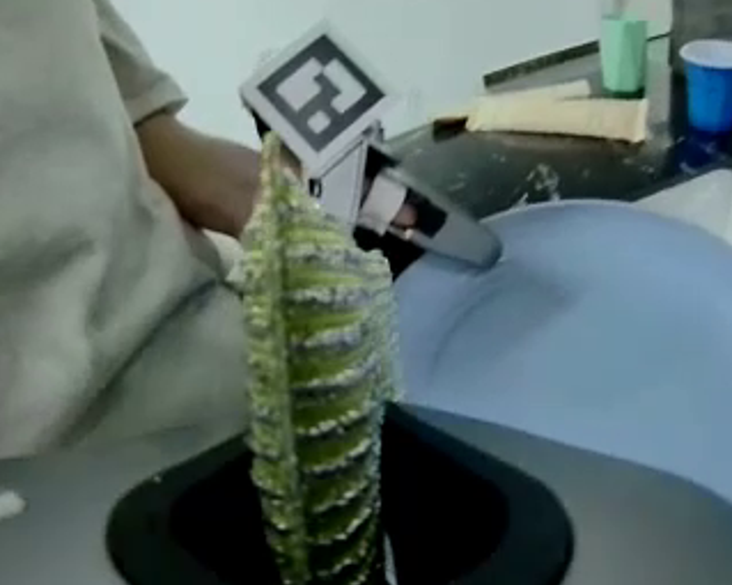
What's the distance from my viewpoint to the surface at (609, 33)? 29.5 cm.
whats closer to the camera the surface at (331, 384) or the surface at (512, 143) The surface at (331, 384).
From where this photo was taken, how far away is the surface at (191, 3)? 142.7 cm.
How much deeper does the surface at (595, 10) sit in the image than the surface at (483, 258)? 122.6 cm.
